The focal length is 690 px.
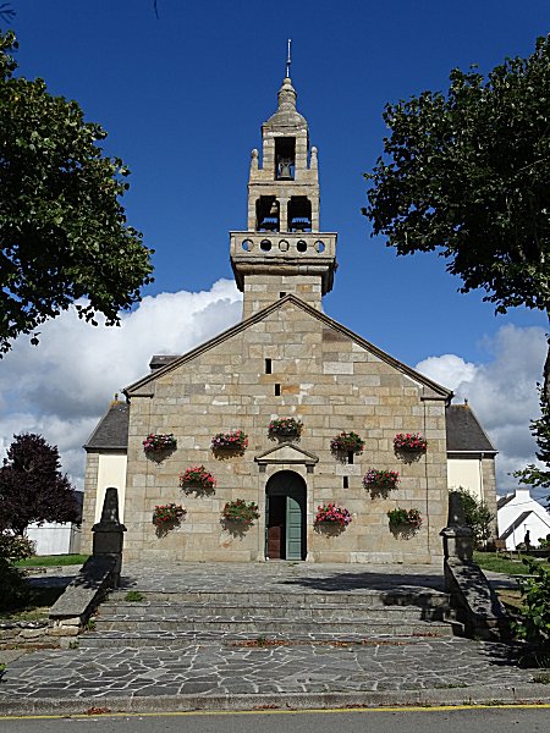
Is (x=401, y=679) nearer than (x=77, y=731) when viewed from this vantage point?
No

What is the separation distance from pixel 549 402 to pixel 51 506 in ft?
95.2

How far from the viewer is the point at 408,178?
12445 mm

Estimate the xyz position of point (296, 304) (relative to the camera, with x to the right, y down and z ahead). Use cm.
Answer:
(70, -201, 2248)

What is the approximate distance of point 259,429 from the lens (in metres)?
21.4

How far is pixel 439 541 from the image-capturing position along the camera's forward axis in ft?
66.5

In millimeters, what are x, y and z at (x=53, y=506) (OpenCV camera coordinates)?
(-10964, 6917, 34188)

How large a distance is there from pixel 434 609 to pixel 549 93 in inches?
343

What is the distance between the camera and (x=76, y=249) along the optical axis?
420 inches

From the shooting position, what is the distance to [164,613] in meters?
12.2

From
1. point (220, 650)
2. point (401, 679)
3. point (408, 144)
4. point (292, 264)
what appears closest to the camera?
point (401, 679)

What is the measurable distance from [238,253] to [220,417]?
8.03 m

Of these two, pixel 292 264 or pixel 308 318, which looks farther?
pixel 292 264

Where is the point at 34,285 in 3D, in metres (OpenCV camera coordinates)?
(-3.87, -1.31, 11.16)

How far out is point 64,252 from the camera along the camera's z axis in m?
11.1

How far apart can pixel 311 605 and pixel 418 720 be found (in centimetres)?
553

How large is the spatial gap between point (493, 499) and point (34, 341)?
102 feet

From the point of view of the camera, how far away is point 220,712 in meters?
7.36

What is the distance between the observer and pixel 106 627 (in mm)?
11375

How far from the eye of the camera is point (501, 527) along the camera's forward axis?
5528 centimetres

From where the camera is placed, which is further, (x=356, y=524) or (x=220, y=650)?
(x=356, y=524)

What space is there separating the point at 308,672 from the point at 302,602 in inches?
158

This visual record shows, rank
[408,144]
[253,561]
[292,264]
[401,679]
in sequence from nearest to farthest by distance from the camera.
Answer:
1. [401,679]
2. [408,144]
3. [253,561]
4. [292,264]
